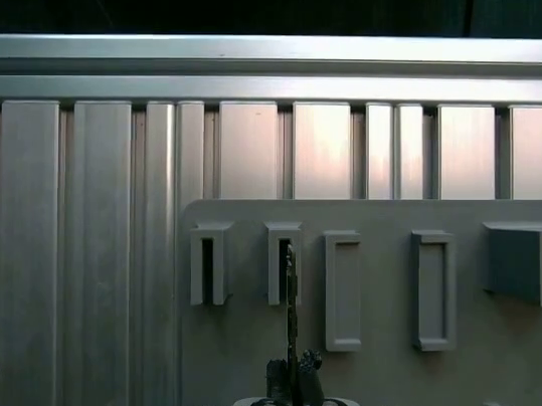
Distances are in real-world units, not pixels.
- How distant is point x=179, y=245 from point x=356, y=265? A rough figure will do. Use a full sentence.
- The direct distance between point x=356, y=265 and point x=179, y=245 works out to 4 inches.
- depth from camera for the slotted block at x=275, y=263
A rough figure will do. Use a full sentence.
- The distance between the lens and the slotted block at x=275, y=263 is 7 inches.
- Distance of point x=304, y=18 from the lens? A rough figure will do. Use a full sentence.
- Along the camera's viewing axis, point x=304, y=18 is 42 inches out.
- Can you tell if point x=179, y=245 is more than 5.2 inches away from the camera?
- Yes.
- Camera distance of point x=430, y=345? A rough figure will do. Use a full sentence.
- Looking through the camera, point x=430, y=345 is about 8 inches away.
